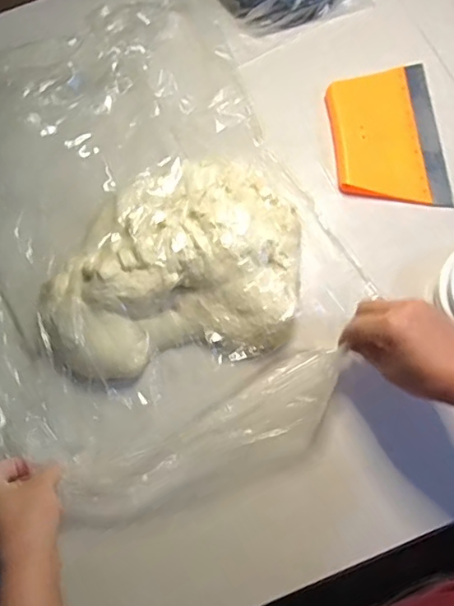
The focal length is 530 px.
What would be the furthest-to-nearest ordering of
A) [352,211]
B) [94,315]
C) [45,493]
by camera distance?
[352,211] > [94,315] > [45,493]

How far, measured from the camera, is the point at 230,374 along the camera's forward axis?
0.57 metres

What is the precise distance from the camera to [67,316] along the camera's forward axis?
54.1 centimetres

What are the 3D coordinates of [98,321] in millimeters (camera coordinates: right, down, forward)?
(-132, 19, 538)

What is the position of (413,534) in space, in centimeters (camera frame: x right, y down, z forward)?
(18.3, 22.9, 52.7)

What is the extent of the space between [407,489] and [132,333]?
320 millimetres

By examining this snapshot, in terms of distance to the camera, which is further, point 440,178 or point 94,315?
point 440,178

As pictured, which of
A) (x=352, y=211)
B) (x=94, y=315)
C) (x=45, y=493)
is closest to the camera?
(x=45, y=493)

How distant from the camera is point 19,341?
0.58 metres

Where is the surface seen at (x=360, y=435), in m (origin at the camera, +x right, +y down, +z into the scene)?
(0.139, 0.138, 0.558)

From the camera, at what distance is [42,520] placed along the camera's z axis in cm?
41.7

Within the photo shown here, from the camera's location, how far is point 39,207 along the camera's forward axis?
23.59 inches

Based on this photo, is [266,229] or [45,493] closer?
[45,493]

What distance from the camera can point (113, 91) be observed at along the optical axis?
0.65 m

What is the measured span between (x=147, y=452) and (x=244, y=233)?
0.25 meters

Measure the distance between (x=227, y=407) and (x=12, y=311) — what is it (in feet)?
0.87

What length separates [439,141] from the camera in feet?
2.22

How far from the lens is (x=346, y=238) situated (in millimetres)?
622

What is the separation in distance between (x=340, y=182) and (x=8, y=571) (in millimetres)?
525

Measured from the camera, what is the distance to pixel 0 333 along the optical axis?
22.90 inches

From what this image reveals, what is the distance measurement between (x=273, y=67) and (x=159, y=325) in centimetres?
38.5

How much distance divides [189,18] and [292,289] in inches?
16.22

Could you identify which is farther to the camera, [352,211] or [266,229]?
[352,211]
